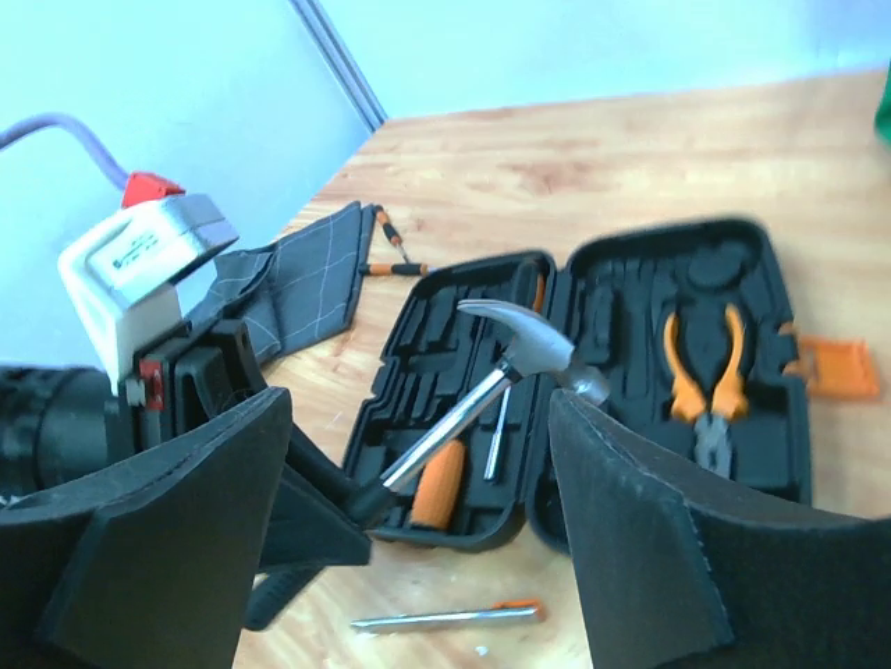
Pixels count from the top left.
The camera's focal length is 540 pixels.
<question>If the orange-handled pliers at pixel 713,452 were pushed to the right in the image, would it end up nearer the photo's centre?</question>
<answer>no</answer>
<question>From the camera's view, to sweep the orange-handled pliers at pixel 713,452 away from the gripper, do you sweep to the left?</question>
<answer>no</answer>
